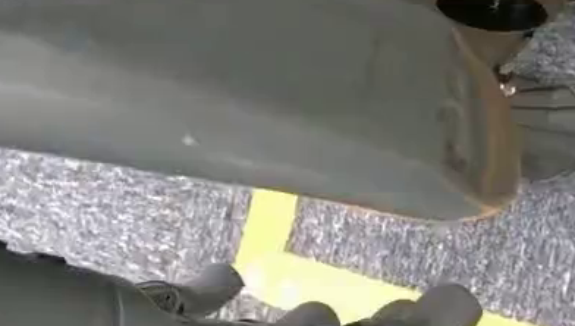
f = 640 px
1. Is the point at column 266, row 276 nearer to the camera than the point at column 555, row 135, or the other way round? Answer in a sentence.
The nearer to the camera, of the point at column 555, row 135 and the point at column 266, row 276, is the point at column 555, row 135.
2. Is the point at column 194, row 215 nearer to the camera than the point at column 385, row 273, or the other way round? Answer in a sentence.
The nearer to the camera, of the point at column 385, row 273 and the point at column 194, row 215, is the point at column 385, row 273.
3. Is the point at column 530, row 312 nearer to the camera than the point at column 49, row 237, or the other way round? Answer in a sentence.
The nearer to the camera, of the point at column 49, row 237 and the point at column 530, row 312, is the point at column 530, row 312.
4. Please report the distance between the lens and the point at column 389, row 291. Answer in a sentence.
The camera is separated from the point at column 389, row 291 by 65 centimetres.
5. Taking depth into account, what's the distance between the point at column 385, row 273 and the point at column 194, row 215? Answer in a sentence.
A straight line from the point at column 385, row 273 to the point at column 194, row 215 would be 26 centimetres long.
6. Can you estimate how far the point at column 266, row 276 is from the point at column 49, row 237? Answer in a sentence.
The distance from the point at column 49, row 237 to the point at column 266, row 276 is 37 centimetres.
